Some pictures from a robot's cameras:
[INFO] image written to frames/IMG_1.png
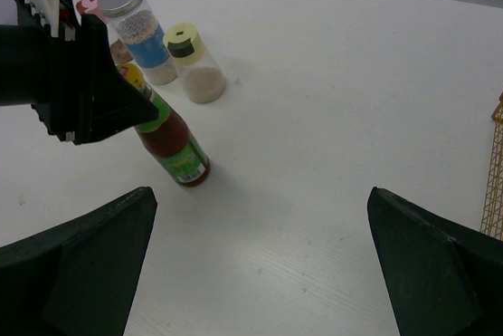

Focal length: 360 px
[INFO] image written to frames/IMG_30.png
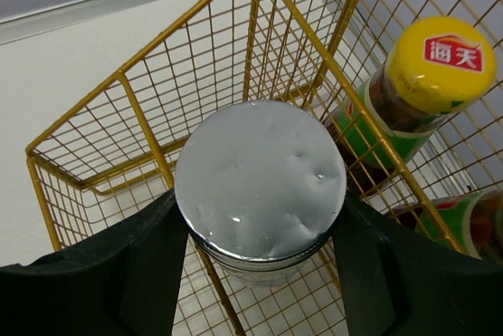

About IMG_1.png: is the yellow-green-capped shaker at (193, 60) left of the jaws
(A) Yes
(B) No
A
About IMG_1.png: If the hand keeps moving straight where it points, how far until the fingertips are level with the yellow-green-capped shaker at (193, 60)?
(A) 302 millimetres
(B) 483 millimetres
A
